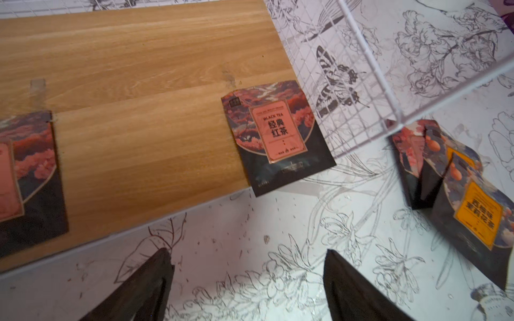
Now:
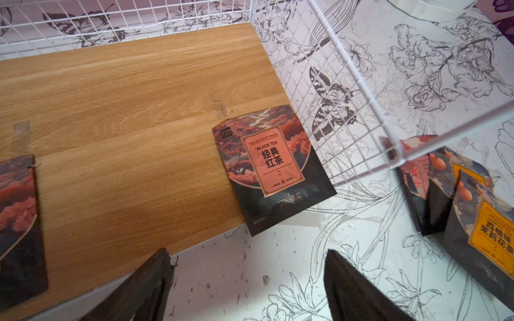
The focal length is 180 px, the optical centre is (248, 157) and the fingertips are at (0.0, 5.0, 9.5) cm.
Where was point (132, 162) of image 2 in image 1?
[144, 124]
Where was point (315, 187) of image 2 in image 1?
[316, 158]
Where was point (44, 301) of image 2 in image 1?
[65, 241]
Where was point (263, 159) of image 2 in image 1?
[269, 129]
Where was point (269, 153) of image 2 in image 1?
[275, 124]
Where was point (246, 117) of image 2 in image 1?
[254, 88]
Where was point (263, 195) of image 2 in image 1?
[268, 161]
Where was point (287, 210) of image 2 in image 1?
[289, 176]
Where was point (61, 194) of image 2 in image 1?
[78, 148]
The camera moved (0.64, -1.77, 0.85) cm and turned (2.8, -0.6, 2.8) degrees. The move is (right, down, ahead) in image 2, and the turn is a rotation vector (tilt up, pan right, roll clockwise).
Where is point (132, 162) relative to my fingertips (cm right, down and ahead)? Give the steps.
In image 1: (144, 124)
Lens distortion: small, but non-square pixels can throw off triangulation
Estimated depth ≈ 14.1 cm
Right of the camera = (x − centre x) × depth / focal length = (132 − 248) × 14.1 / 180 = -9.1 cm
Down from the camera = (y − centre y) × depth / focal length = (162 − 157) × 14.1 / 180 = 0.4 cm
Offset = (right, down, depth) − fingertips = (-9.1, 0.4, 14.1) − (0.0, 5.0, 9.5) = (-9.1, -4.6, 4.6) cm
If I closed now, would that point be between the fingertips? no
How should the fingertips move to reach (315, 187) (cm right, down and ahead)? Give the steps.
In image 1: (316, 158)
Lens distortion: small, but non-square pixels can throw off triangulation
Estimated depth ≈ 14.7 cm
Right of the camera ≈ 5.5 cm
Down from the camera ≈ 2.3 cm
Offset = (right, down, depth) − fingertips = (5.5, 2.3, 14.7) − (0.0, 5.0, 9.5) = (5.5, -2.7, 5.2) cm
If I closed now, would that point be between the fingertips? no
